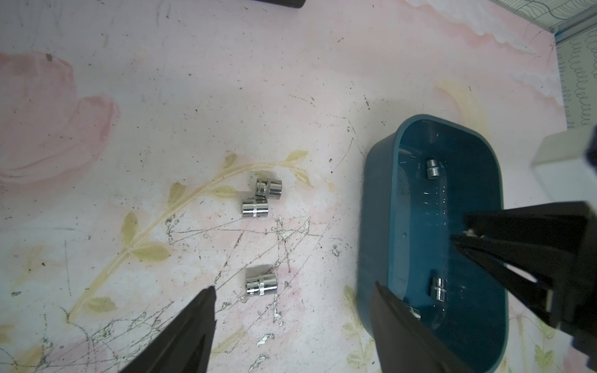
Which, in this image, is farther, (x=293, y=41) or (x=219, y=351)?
(x=293, y=41)

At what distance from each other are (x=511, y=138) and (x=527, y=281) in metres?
0.33

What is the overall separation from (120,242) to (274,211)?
0.452 feet

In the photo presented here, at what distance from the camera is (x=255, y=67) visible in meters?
0.24

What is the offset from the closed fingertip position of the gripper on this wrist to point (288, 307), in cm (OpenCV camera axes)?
(-0.7, 7.3, 12.4)

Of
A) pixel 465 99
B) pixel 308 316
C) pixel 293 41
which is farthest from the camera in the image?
pixel 465 99

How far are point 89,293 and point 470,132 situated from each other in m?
0.40

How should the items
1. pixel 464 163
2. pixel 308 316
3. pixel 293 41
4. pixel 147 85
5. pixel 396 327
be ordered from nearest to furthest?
pixel 396 327 < pixel 147 85 < pixel 308 316 < pixel 293 41 < pixel 464 163

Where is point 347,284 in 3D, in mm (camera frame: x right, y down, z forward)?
(62, 113, 244)

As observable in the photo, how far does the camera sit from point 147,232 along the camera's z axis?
0.614 ft

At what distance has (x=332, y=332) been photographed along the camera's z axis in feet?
0.76

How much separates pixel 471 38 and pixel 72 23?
56.8 cm

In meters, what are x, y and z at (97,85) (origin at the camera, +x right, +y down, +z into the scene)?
(-0.176, -0.080, 0.187)

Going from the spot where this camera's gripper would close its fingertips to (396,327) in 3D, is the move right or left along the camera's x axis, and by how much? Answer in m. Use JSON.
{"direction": "right", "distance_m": 0.037}

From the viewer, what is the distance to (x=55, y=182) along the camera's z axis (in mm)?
171

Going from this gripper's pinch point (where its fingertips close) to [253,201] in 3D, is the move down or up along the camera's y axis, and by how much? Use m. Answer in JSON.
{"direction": "up", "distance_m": 0.032}

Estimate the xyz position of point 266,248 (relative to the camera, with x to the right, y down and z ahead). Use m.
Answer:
(-0.030, 0.066, 0.219)

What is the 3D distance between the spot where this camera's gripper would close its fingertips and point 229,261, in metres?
0.13

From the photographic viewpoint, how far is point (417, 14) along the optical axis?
1.114 feet

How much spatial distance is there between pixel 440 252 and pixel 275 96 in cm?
29.5

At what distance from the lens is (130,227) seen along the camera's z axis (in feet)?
0.60

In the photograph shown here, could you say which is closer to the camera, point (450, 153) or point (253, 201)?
point (253, 201)

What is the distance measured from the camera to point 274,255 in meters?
0.22

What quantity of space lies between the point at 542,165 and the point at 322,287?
50.5 centimetres

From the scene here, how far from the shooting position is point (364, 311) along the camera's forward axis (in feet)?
0.73

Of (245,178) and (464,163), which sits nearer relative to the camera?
(245,178)

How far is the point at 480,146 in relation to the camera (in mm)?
255
